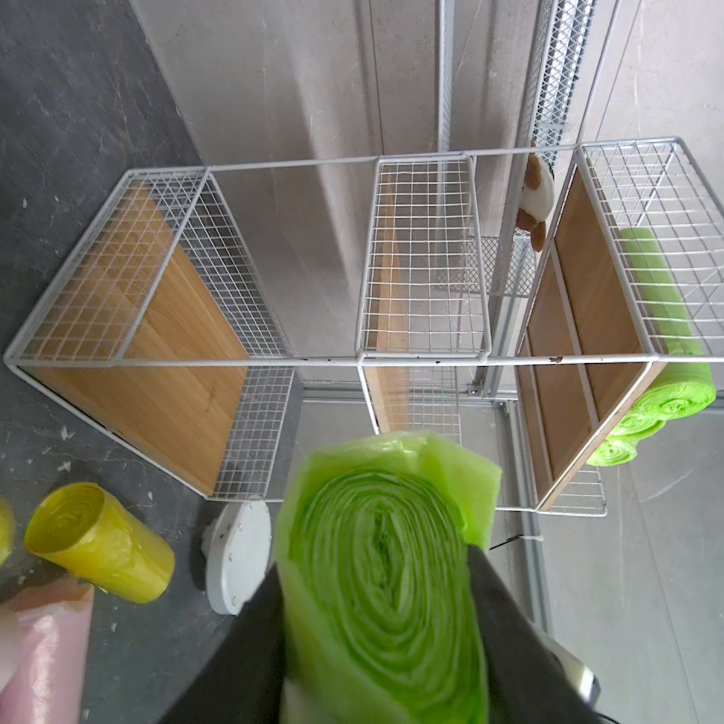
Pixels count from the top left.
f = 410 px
If a bug swapped left and right in a detector, which object would it wrongly call the left one, the pale pink roll at (x=40, y=697) or the lime green roll at (x=390, y=501)? the lime green roll
Viewed upside down, would the yellow roll at (x=84, y=531) look lower in the photo than the pale pink roll at (x=40, y=697)? yes
If the gripper slid straight sideways into the yellow roll at (x=84, y=531), which side of the yellow roll at (x=84, y=531), as the camera sees it, would not take the hit, right or left? left
Suppose a pointer is wrongly resting on the pale pink roll at (x=40, y=697) instead of the lime green roll at (x=390, y=501). To fix it, should it slide left or right in the picture? right
Suppose a camera move to centre the yellow roll at (x=84, y=531) is too large. Which side of centre will the yellow roll at (x=84, y=531) end up on, left or right? right
Suppose someone insists the lime green roll at (x=390, y=501) is not farther from the camera than the pale pink roll at (x=40, y=697). Are they right or wrong? right
